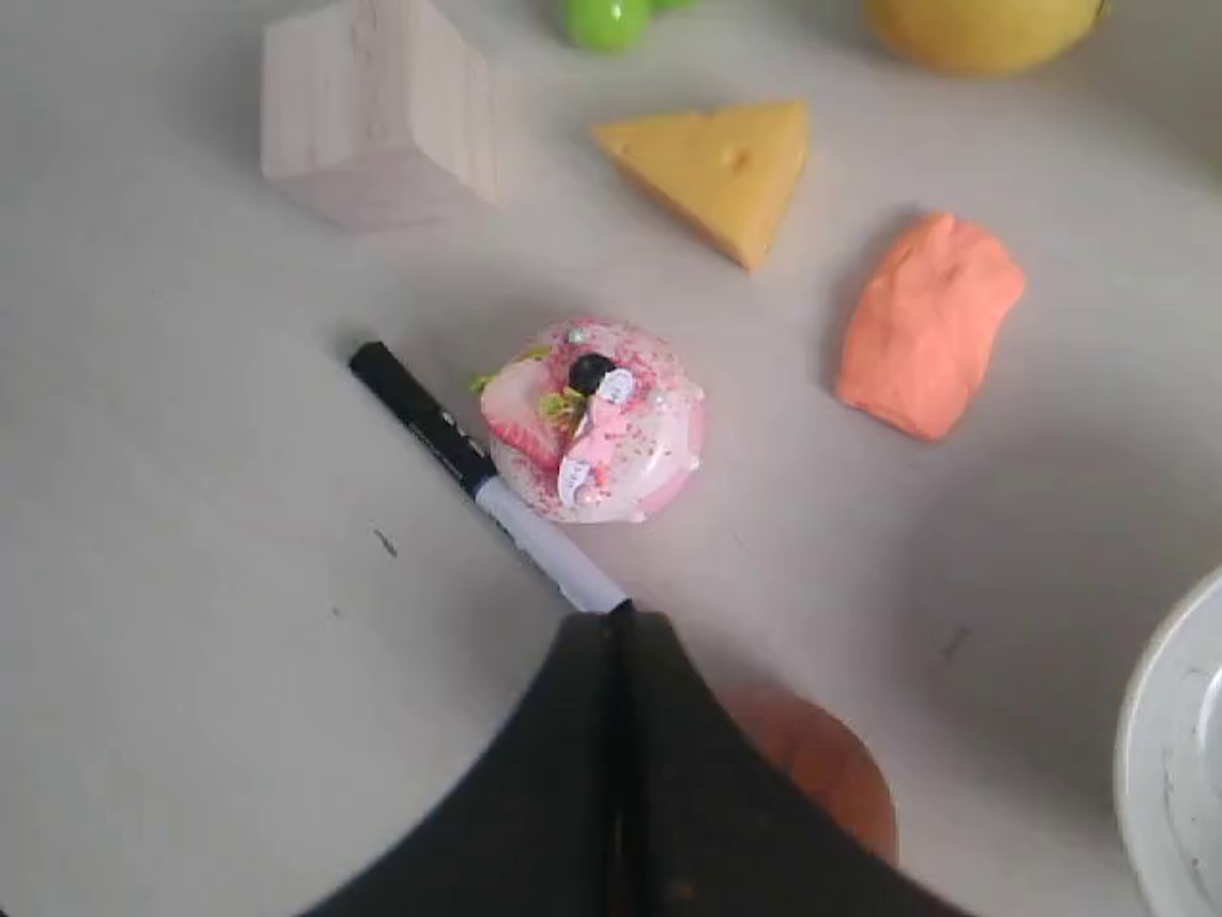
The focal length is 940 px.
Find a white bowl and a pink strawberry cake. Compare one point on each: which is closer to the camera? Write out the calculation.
White bowl: pixel (1169, 744), depth ~ 24.1 cm
Pink strawberry cake: pixel (596, 411), depth ~ 28.7 cm
Compare the depths: 24.1 < 28.7
Closer to the camera: white bowl
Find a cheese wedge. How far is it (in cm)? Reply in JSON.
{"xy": [722, 167], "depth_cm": 31.1}
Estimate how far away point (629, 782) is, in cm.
9.6
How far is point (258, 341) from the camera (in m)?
0.412
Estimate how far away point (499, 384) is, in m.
0.298
